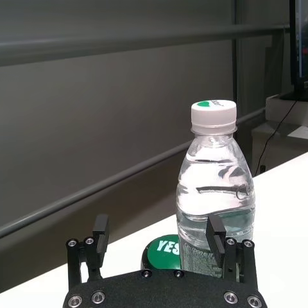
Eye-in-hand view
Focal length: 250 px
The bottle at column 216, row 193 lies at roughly 18.3 centimetres from the camera.
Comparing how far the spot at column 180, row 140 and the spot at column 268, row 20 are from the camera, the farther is the spot at column 268, row 20.
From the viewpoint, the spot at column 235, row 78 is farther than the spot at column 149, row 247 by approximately 94.3 centimetres.
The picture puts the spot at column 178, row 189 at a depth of 20.4 centimetres.
